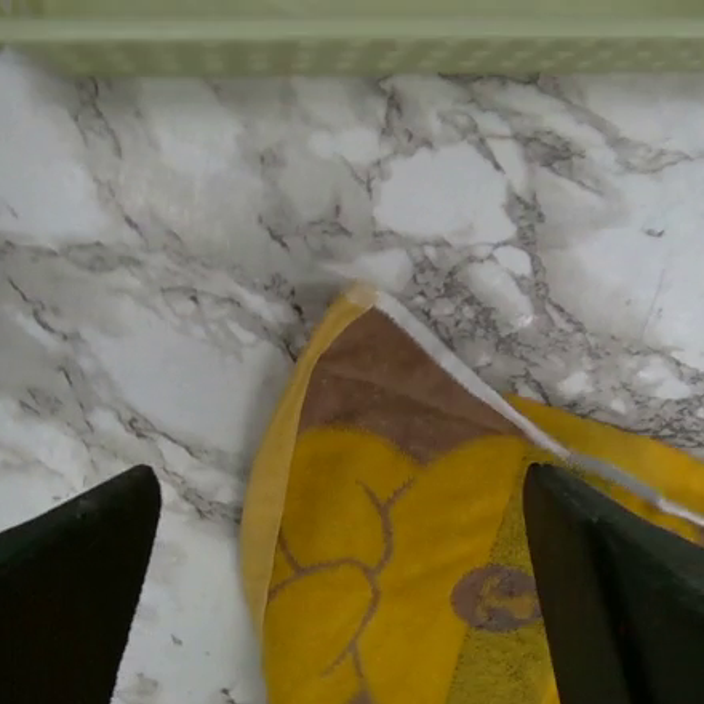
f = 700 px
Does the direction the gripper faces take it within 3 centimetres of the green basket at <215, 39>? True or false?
False.
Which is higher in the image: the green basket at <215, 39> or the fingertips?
The green basket at <215, 39>.
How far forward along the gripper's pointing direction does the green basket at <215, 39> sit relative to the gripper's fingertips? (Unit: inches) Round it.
4 inches.
